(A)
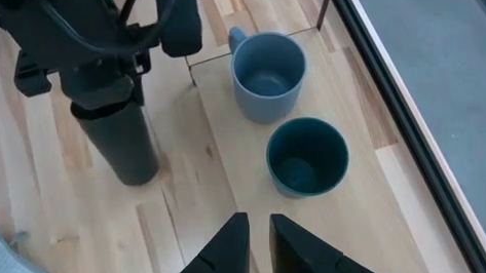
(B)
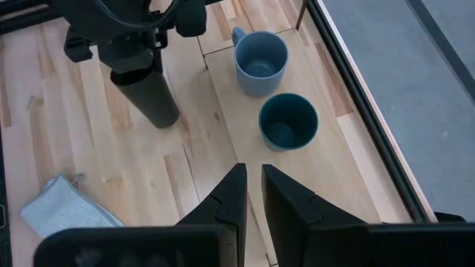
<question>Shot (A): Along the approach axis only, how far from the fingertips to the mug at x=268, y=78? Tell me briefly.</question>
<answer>39.0 centimetres in the pointing direction.</answer>
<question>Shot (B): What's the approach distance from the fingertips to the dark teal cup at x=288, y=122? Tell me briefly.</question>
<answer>Around 31.4 centimetres forward.</answer>
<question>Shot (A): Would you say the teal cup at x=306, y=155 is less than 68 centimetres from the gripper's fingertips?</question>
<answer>Yes</answer>
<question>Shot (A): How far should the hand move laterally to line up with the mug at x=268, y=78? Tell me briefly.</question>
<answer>Maybe 3.6 centimetres to the right.</answer>
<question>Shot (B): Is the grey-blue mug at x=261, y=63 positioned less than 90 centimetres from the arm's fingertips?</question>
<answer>Yes</answer>
